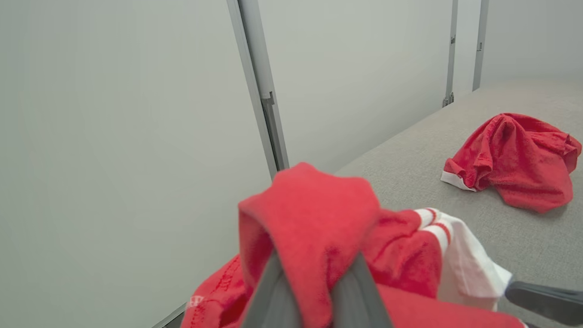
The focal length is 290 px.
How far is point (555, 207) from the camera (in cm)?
42.4
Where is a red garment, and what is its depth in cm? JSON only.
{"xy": [516, 156], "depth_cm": 43.2}
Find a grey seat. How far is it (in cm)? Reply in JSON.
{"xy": [580, 247], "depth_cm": 36.5}
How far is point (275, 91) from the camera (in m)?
0.765
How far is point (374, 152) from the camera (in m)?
0.709
